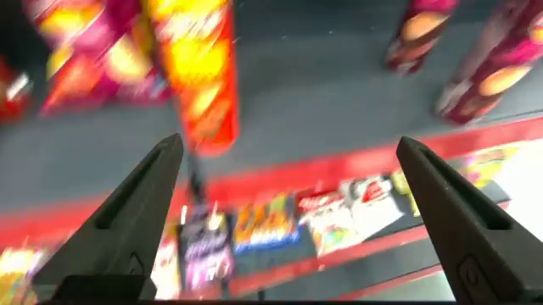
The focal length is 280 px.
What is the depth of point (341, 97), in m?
0.433
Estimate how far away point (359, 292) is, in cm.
68.9
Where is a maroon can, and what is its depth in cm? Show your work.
Pixel: (502, 58)
Opposite edges: (474, 47), (522, 77)
Span in pixels = √((522 − 474)² + (77 − 47)²) = 57 px
Actual span ≈ 6.6 cm
Distance = focal length × actual span ÷ span in pixels = 280 × 6.6 ÷ 57 = 32.4 cm
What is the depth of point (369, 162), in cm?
36.4
